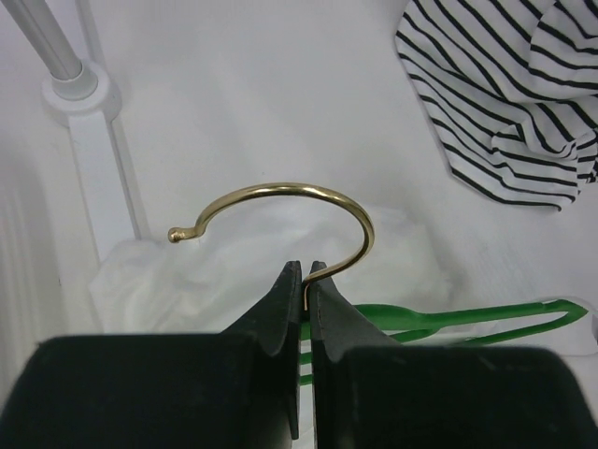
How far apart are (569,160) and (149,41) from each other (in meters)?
0.45

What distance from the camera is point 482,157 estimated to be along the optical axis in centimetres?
37.2

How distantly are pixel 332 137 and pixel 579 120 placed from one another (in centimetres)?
22.2

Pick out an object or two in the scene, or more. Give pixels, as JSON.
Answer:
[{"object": "hook", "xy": [279, 192]}]

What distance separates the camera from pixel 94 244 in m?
0.30

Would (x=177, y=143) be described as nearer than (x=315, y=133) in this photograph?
Yes

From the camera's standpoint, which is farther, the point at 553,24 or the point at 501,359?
the point at 553,24

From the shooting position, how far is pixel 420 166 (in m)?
0.36

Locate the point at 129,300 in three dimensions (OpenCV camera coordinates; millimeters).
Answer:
(-123, 53, 256)

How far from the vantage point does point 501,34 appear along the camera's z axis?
1.224ft

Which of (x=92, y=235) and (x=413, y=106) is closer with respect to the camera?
(x=92, y=235)

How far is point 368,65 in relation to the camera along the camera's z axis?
0.40m

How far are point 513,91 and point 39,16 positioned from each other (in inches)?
15.83

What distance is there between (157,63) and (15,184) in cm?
17.1

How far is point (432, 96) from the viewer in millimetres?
383

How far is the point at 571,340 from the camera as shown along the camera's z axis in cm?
32.9

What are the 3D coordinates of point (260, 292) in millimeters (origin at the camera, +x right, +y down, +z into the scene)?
(-34, 52, 284)

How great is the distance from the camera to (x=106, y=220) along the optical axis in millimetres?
288
